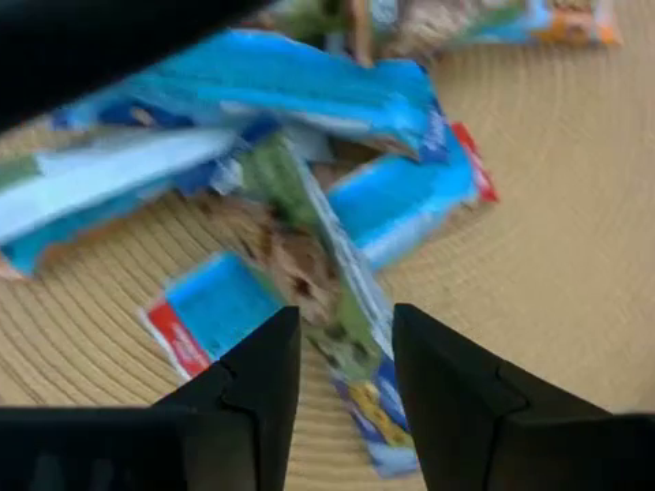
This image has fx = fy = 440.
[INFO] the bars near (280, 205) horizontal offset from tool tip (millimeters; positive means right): -20
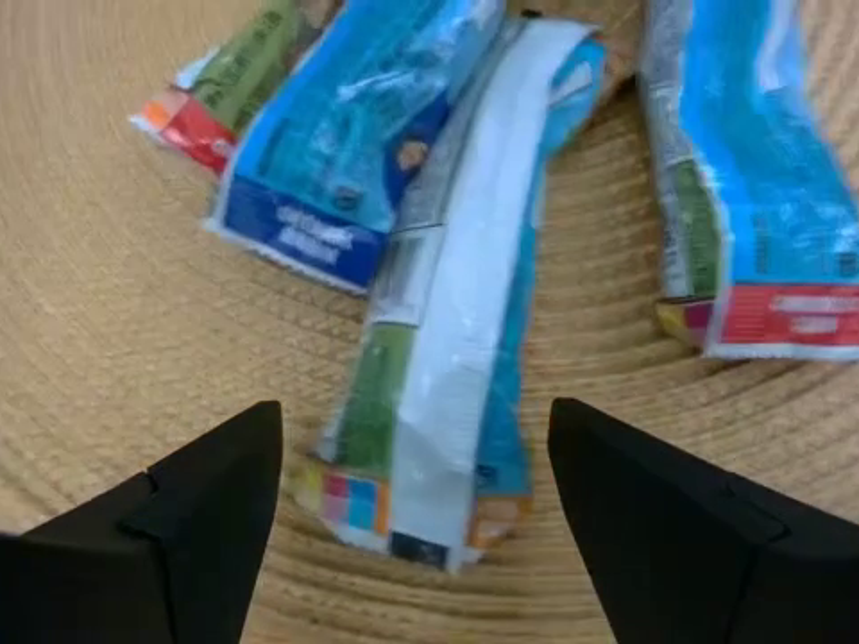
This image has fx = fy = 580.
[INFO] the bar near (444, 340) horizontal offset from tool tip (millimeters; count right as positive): 3
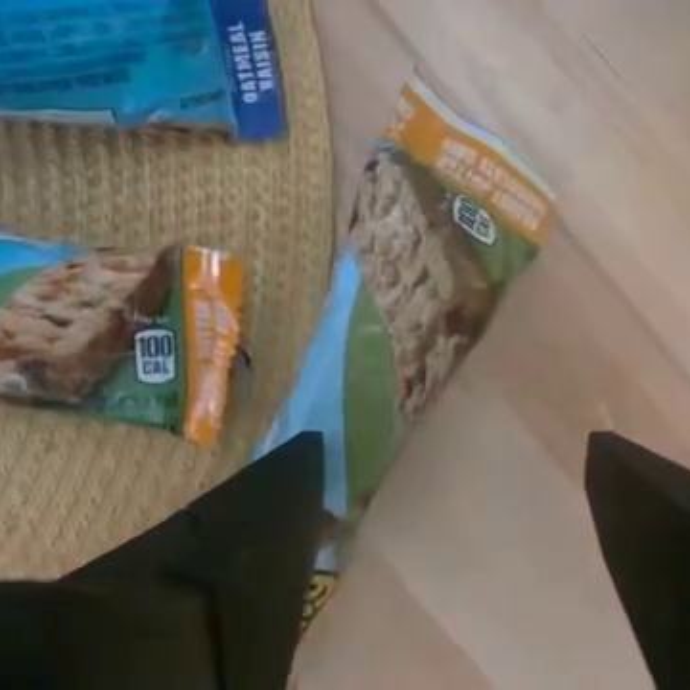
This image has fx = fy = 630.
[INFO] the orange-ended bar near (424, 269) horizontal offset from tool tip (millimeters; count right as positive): -6
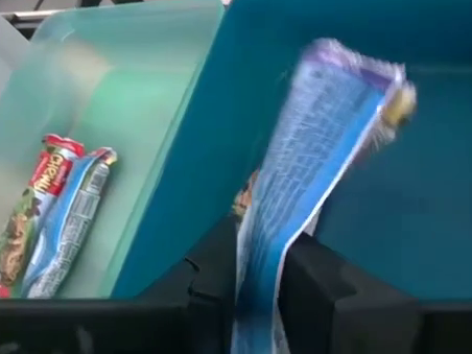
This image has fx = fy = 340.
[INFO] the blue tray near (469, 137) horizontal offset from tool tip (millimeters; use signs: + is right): 114
